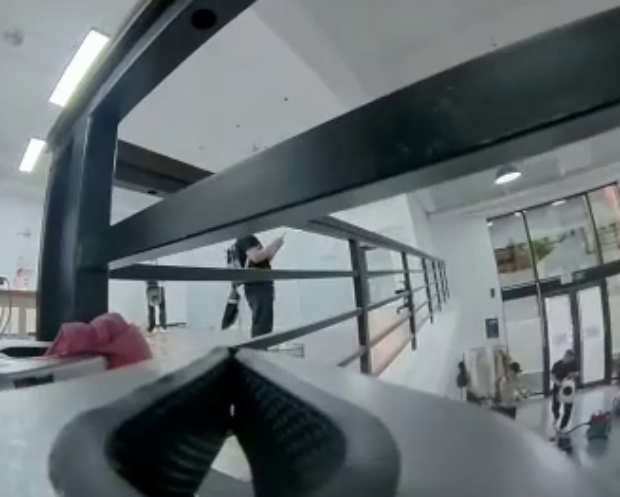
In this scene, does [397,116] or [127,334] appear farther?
[127,334]

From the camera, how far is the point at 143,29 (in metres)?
0.187

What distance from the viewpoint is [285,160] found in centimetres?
12.7

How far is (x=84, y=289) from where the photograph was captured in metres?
0.221

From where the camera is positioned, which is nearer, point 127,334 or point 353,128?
point 353,128

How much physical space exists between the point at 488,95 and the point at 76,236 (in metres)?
0.349

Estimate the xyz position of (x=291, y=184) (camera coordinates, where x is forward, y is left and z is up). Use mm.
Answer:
(127, 8, 28)

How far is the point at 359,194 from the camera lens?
0.428 feet

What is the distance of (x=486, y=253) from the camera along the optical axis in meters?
6.341

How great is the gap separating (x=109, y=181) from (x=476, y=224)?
7.408m

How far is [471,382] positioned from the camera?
6032mm

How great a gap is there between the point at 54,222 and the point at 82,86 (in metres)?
0.202

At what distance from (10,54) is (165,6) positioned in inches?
157.99

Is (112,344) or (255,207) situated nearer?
(255,207)

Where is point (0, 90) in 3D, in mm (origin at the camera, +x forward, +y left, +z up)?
(2005, 3956, 2036)

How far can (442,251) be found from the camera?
6.747 m

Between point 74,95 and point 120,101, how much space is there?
0.351ft

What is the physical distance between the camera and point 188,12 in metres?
0.164

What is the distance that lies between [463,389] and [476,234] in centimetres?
338.8

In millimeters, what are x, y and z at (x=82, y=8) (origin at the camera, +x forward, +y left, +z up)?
(1633, 2103, 2362)

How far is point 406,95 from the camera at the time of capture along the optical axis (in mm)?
131
